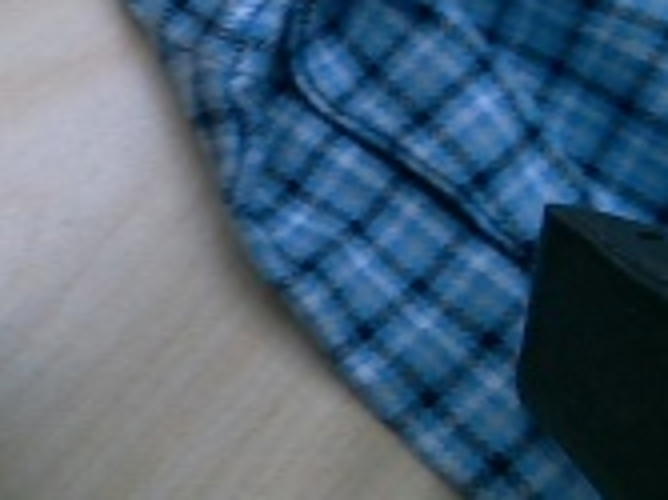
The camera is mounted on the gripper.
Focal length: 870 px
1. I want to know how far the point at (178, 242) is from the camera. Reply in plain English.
11.6 cm from the camera.
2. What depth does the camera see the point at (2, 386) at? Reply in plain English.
Estimated at 10.2 cm.
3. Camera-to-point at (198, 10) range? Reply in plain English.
That's 11.7 cm.
